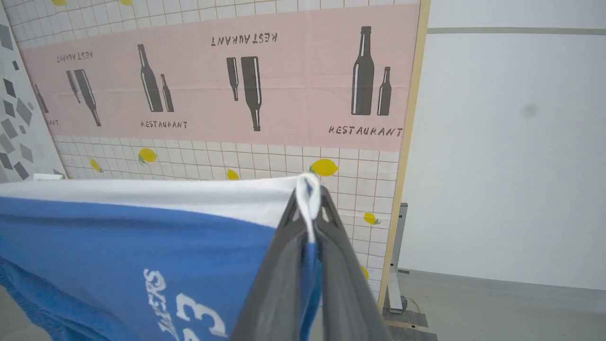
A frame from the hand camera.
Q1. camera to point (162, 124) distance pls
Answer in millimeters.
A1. 691 millimeters

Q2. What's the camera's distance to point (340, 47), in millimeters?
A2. 505 millimeters

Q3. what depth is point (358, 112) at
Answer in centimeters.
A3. 55 centimeters

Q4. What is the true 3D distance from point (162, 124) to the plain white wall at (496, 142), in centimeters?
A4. 97 centimeters

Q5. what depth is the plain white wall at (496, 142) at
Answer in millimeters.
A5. 649 millimeters

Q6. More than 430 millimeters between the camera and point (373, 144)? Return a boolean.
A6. true

